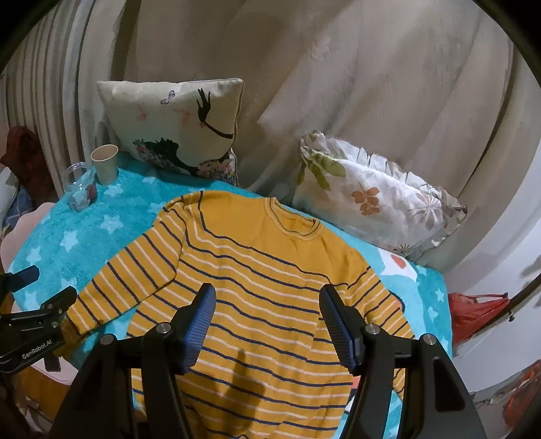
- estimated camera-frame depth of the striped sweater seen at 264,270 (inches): 14.8
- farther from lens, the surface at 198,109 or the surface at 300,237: surface at 300,237
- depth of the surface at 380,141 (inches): 14.7
